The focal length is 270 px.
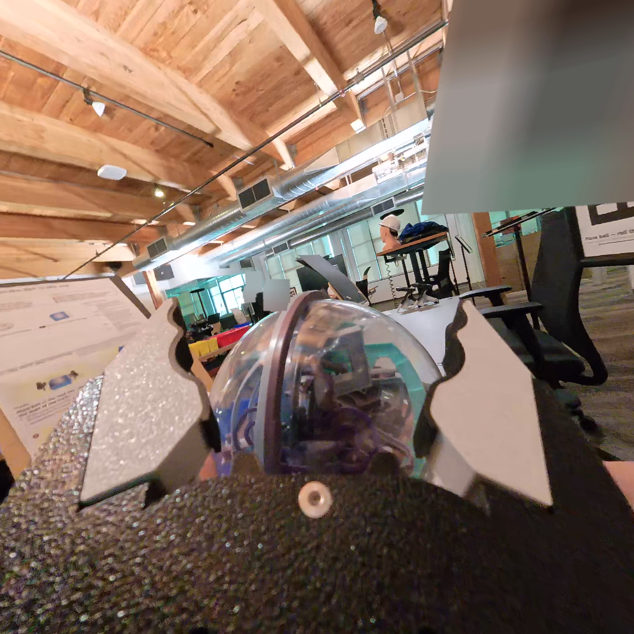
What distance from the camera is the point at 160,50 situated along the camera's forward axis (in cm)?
239.1

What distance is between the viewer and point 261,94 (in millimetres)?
3203

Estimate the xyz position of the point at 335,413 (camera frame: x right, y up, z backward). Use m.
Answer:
(0.009, -0.046, -0.127)

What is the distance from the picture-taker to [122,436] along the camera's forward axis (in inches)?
2.55

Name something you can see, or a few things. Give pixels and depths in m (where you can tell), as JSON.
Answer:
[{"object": "white table", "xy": [422, 319]}, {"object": "maze ball", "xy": [326, 377], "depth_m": 0.133}, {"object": "black office chair", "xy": [548, 326]}, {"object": "printed board", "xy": [51, 343], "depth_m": 0.509}]

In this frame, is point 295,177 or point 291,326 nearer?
point 291,326

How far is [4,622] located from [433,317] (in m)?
1.49

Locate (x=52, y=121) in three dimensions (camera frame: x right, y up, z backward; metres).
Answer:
(-2.730, 2.026, -2.750)

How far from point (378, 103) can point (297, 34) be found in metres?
2.01

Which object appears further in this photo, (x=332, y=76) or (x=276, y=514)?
(x=332, y=76)

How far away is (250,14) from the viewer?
7.533 feet

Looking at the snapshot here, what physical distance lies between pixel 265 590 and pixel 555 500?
0.06 m

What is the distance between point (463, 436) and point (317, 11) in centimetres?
370.3

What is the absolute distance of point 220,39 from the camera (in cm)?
244.4

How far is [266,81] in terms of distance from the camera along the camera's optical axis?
304.3 cm

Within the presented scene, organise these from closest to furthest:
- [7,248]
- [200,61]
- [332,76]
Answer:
1. [200,61]
2. [332,76]
3. [7,248]

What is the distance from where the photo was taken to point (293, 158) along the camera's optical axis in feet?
14.73

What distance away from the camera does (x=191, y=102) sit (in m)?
2.75
